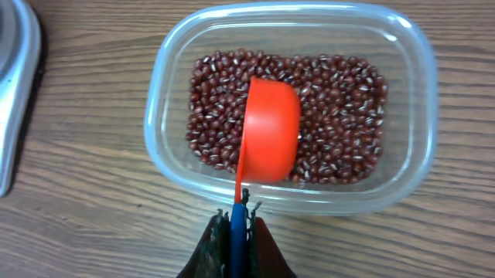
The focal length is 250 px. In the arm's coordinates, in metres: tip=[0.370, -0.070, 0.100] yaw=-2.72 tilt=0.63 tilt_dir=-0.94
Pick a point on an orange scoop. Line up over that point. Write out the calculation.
Orange scoop: at (268, 145)
Spot straight below the gripper: (265, 207)
Error right in the image ≈ 0.007 m
Error up in the image ≈ 0.036 m
Image right, in the arm's axes = (cos(yaw), sin(yaw)) = (cos(-2.72), sin(-2.72)) = (-0.912, -0.409)
Image up, in the arm's axes = (-sin(yaw), cos(yaw)) = (0.409, -0.912)
Move = error right · image right + error up · image up = 0.007 · (-0.912, -0.409) + 0.036 · (0.409, -0.912) = (0.008, -0.036) m
Goal = tip + move = (0.370, -0.070) + (0.008, -0.036) = (0.378, -0.106) m
Distance to move = √(0.008² + (-0.036)²) = 0.037 m
Lined up before the move (within 0.02 m)? 0.037 ≥ 0.02, so no
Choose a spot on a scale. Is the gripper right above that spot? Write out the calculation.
Scale: at (19, 24)
Spot straight below the gripper: (265, 207)
Error right in the image ≈ -0.248 m
Error up in the image ≈ 0.177 m
Image right, in the arm's axes = (cos(yaw), sin(yaw)) = (cos(-2.72), sin(-2.72)) = (-0.912, -0.409)
Image up, in the arm's axes = (-sin(yaw), cos(yaw)) = (0.409, -0.912)
Move = error right · image right + error up · image up = -0.248 · (-0.912, -0.409) + 0.177 · (0.409, -0.912) = (0.299, -0.060) m
Goal = tip + move = (0.370, -0.070) + (0.299, -0.060) = (0.669, -0.130) m
Distance to move = √(0.299² + (-0.060)²) = 0.305 m
Lined up (within 0.02 m)? 0.305 ≥ 0.02, so no
